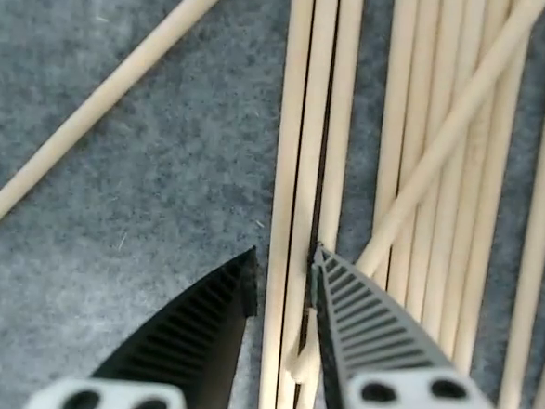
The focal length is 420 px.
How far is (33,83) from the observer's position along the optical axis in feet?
0.39

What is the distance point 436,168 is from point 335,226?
32mm

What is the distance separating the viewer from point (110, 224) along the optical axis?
0.13 m

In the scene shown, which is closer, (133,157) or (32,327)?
(133,157)

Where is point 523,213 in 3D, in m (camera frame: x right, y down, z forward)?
(0.071, 0.002, 0.118)

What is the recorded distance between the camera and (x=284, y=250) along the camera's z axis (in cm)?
12.6

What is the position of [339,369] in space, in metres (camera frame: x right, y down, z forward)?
(0.013, 0.032, 0.082)

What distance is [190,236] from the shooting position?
0.13 metres

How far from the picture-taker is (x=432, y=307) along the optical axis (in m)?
0.13

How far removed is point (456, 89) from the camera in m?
0.11

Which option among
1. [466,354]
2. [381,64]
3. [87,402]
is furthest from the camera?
[466,354]

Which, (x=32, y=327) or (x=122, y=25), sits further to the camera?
(x=32, y=327)

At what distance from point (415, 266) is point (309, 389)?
0.184 ft

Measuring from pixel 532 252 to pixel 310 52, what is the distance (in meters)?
0.08

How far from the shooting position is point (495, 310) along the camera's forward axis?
0.424 ft

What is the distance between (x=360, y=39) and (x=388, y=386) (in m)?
0.08

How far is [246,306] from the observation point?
0.395 ft

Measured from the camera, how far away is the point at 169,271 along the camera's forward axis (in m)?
0.13

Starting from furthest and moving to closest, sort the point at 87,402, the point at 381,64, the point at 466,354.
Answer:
the point at 466,354 → the point at 381,64 → the point at 87,402

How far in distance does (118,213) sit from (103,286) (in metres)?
0.03

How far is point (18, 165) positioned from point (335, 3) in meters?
0.10

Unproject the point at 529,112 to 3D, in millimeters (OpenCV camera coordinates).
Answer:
(69, -25, 111)

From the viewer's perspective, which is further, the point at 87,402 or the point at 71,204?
the point at 71,204
